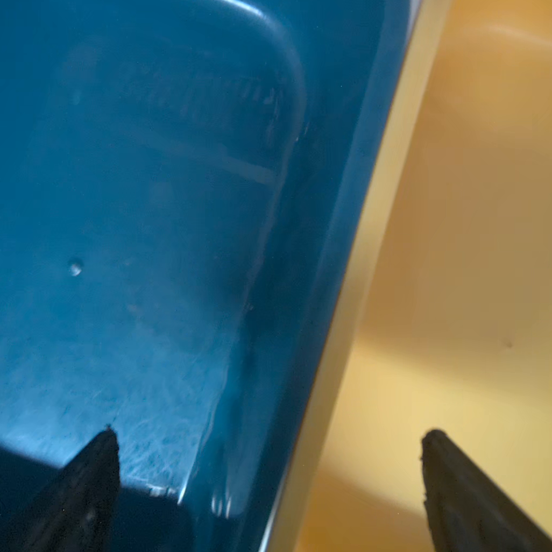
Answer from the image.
<question>Does the right half of the photo contain less or more of the dark blue tub at [93, 204] than the left half?</question>
<answer>less</answer>
<question>Would the centre of the photo get closer to the dark blue tub at [93, 204] if the dark blue tub at [93, 204] were nudged slightly rightward?</question>
<answer>yes</answer>
